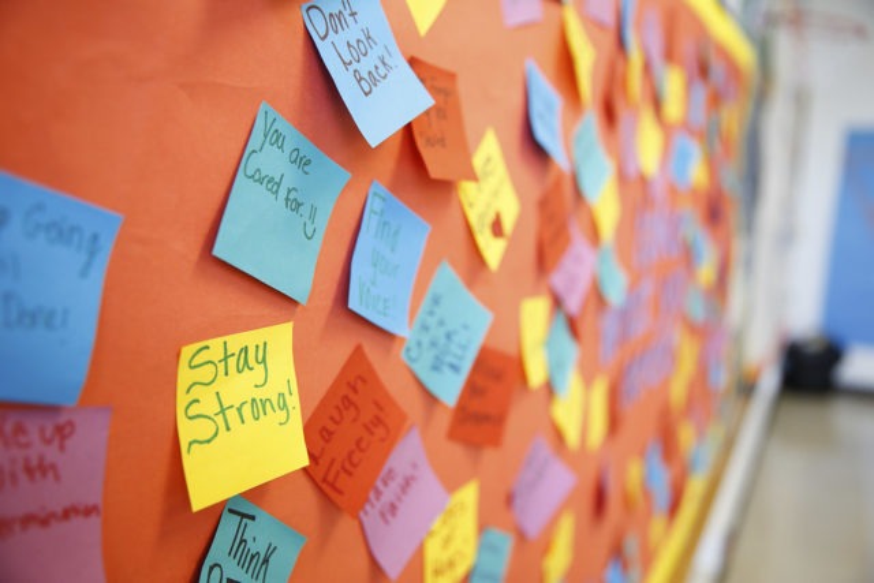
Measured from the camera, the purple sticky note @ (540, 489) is 71.8cm away.
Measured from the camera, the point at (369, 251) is 43.8cm away.
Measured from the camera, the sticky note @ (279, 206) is 38.3cm away.
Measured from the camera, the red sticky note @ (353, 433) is 44.8cm away.
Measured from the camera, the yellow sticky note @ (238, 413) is 37.7cm away.
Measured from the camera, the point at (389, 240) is 45.3cm away.
